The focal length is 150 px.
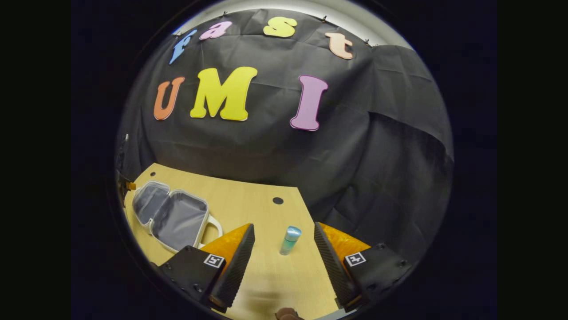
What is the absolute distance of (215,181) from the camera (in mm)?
771

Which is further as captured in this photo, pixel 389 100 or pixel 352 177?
pixel 352 177

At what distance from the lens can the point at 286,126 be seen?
69.2 cm

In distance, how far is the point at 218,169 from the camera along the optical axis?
2.533 feet

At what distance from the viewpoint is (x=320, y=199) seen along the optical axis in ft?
3.20

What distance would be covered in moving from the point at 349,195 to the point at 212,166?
3.044 feet

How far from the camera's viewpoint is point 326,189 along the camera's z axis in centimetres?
93.5

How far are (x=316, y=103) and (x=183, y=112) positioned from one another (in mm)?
707

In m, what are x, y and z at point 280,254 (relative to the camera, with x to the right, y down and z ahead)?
(-0.007, 0.332, 0.451)

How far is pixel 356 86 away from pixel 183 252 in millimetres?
1026

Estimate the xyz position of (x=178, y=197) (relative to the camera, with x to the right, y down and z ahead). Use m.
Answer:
(-0.406, 0.105, 0.455)

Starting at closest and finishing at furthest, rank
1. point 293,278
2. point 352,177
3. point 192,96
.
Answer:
point 293,278 < point 192,96 < point 352,177

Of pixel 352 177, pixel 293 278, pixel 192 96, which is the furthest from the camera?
pixel 352 177

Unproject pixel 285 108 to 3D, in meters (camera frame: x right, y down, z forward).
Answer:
(0.017, -0.359, 0.646)

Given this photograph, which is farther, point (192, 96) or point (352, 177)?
point (352, 177)

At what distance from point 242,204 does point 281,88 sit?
2.183 ft

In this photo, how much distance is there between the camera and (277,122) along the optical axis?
0.67 meters

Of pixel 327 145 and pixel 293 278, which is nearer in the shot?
pixel 293 278

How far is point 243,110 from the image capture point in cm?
63.0

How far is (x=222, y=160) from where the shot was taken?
74.8 cm

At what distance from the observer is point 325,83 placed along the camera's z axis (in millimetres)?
607

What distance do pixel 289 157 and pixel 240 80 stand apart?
535 millimetres

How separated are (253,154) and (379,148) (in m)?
0.76
